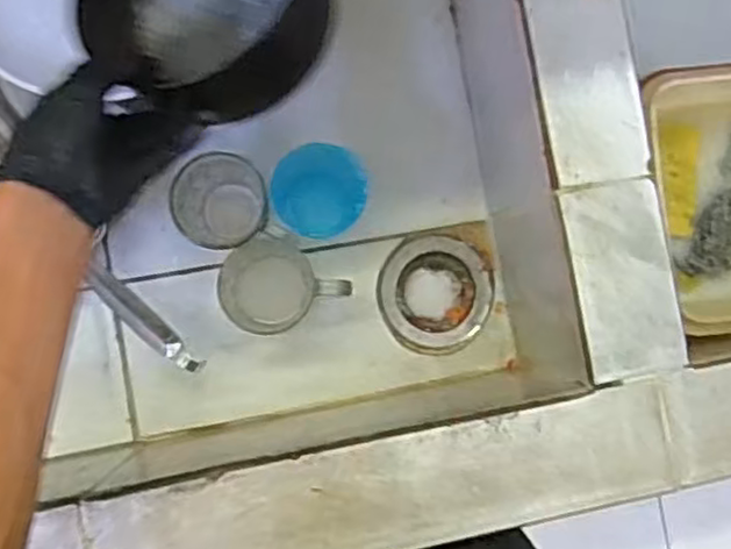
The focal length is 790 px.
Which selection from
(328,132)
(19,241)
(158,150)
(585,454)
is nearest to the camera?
(19,241)

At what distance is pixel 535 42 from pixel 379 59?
24.3 centimetres

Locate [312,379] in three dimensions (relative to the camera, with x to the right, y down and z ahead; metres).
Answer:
(-0.049, 0.099, 0.759)

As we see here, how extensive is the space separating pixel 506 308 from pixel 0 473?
49.9 centimetres

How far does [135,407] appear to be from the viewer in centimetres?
75.0

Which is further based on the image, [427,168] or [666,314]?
[427,168]

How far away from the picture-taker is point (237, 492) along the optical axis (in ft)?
1.779

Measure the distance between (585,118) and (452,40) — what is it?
0.246 meters

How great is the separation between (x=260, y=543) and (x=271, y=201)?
0.262 meters

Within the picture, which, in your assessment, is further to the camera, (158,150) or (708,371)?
(708,371)

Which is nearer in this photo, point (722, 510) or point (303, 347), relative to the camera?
point (303, 347)

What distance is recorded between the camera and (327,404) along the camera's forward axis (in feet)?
2.465

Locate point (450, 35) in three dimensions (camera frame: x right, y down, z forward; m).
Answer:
(0.084, -0.234, 0.765)

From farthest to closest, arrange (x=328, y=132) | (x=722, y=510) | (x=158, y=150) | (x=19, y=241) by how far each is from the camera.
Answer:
(x=722, y=510) > (x=328, y=132) > (x=158, y=150) > (x=19, y=241)

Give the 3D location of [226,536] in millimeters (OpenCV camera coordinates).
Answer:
(-92, 175, 542)

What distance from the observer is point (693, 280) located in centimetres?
74.1

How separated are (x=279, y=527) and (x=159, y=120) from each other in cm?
27.7

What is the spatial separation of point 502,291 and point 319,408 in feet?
0.690

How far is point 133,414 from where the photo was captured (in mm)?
750

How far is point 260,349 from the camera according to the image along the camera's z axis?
2.487 feet

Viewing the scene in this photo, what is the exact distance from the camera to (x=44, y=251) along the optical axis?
0.420 m

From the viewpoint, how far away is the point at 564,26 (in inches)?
22.06

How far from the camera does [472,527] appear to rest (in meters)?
0.547
